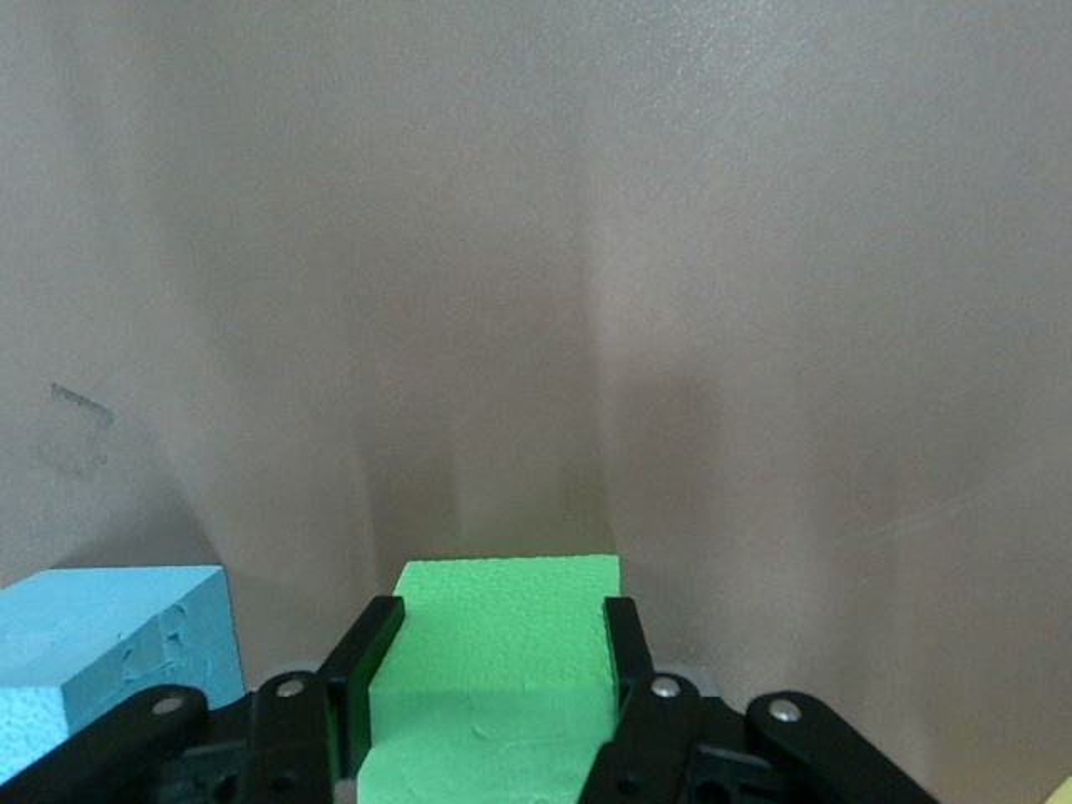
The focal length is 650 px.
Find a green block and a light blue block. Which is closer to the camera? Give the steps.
Green block: at (493, 685), depth ≈ 12.6 cm
Light blue block: at (91, 637), depth ≈ 15.6 cm
Depths: 12.6 < 15.6
Closer to the camera: green block
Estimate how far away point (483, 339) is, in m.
0.173
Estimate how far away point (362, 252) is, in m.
0.172
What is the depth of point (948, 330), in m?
0.163
